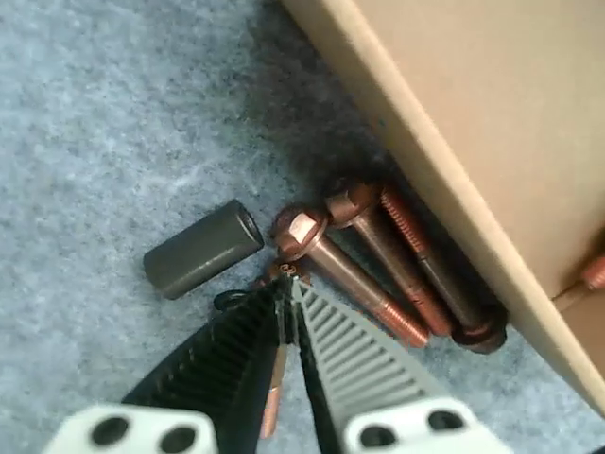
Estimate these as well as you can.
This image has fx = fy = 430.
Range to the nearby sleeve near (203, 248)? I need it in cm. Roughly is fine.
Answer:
13 centimeters
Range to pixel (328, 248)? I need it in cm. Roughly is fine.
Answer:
14 centimeters
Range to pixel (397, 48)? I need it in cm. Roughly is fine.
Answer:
13 centimeters
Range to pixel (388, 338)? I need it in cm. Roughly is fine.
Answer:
10 centimeters
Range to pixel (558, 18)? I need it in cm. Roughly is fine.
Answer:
14 centimeters
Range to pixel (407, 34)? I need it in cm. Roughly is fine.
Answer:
13 centimeters
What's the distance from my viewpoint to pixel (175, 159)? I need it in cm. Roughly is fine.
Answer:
13 centimeters
